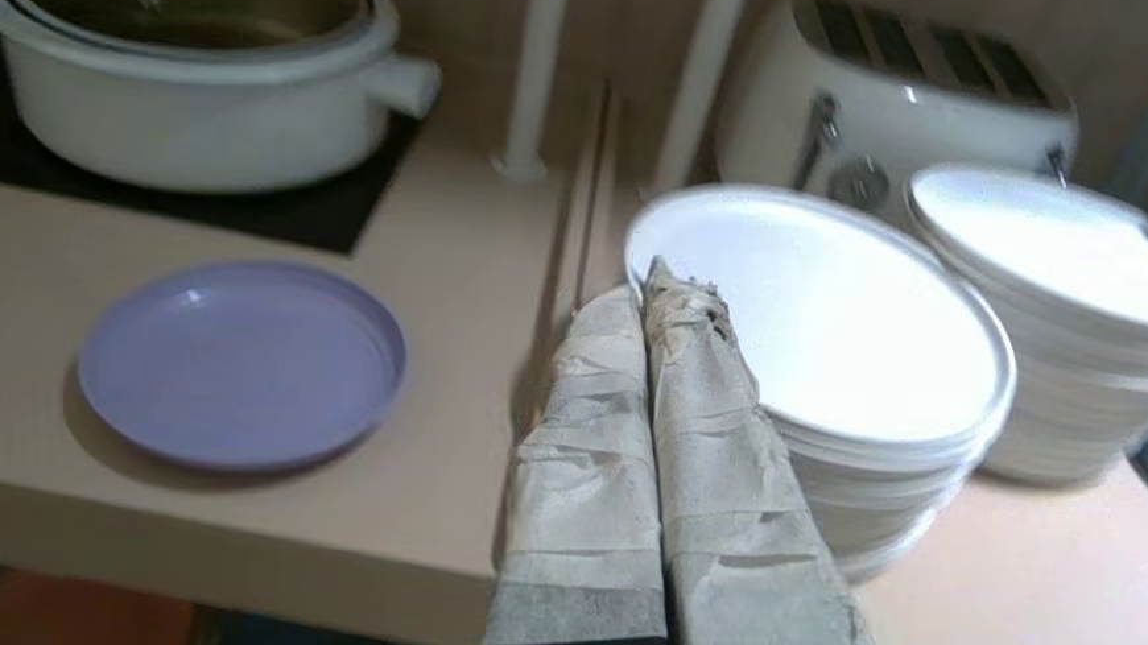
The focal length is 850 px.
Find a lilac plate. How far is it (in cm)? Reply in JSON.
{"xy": [244, 358], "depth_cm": 55.4}
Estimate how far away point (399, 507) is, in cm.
49.6
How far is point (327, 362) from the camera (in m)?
0.565
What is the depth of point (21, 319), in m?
0.541
